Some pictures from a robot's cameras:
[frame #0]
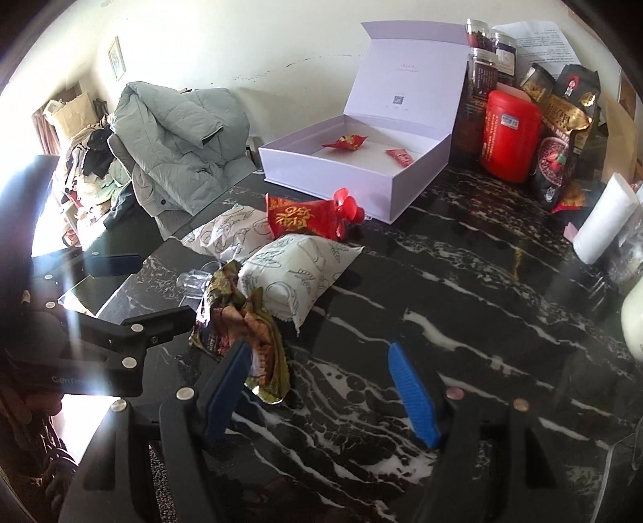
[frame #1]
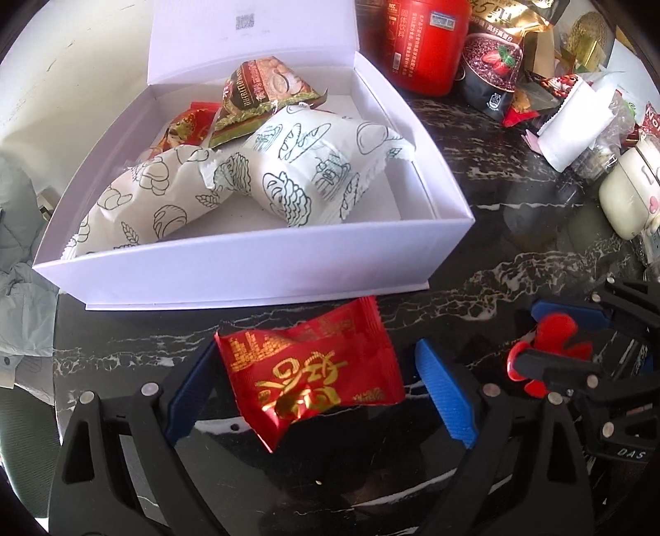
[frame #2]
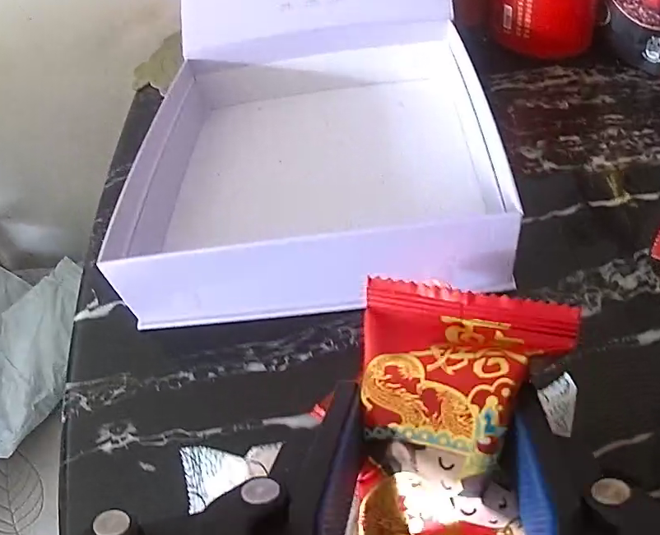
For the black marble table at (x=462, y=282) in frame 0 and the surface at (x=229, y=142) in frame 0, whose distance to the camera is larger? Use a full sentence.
When the black marble table at (x=462, y=282) in frame 0 and the surface at (x=229, y=142) in frame 0 are compared by camera distance, the farther is the surface at (x=229, y=142) in frame 0.
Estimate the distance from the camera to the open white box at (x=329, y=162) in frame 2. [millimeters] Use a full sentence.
The camera is separated from the open white box at (x=329, y=162) in frame 2 by 364mm.
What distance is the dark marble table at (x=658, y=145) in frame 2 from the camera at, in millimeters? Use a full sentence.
The camera is separated from the dark marble table at (x=658, y=145) in frame 2 by 327mm.
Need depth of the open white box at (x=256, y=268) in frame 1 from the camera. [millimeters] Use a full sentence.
The camera is separated from the open white box at (x=256, y=268) in frame 1 by 94mm.
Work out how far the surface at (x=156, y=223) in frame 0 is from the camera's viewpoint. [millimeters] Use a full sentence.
The depth of the surface at (x=156, y=223) in frame 0 is 775mm.
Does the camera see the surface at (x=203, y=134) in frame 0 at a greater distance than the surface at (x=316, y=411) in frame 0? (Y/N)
Y
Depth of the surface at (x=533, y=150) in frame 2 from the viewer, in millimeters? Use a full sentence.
The surface at (x=533, y=150) in frame 2 is at a depth of 344mm.
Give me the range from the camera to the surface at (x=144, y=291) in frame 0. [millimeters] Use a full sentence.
The camera sees the surface at (x=144, y=291) in frame 0 at a depth of 251mm.
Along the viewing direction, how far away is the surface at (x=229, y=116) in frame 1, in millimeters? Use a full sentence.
In camera coordinates, the surface at (x=229, y=116) in frame 1 has a depth of 166mm.
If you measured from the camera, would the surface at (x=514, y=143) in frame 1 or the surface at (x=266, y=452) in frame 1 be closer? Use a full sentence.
Between the surface at (x=514, y=143) in frame 1 and the surface at (x=266, y=452) in frame 1, the one that comes first in depth is the surface at (x=266, y=452) in frame 1.
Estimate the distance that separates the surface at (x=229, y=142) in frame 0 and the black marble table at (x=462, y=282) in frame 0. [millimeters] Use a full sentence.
A string stretched from the surface at (x=229, y=142) in frame 0 to the black marble table at (x=462, y=282) in frame 0 would measure 900mm.
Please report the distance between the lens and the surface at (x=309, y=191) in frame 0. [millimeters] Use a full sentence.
Measured from the camera, the surface at (x=309, y=191) in frame 0 is 324mm away.
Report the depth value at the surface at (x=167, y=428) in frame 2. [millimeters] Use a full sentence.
The picture puts the surface at (x=167, y=428) in frame 2 at a depth of 261mm.
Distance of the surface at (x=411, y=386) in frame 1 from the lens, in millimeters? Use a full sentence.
The camera is separated from the surface at (x=411, y=386) in frame 1 by 108mm.
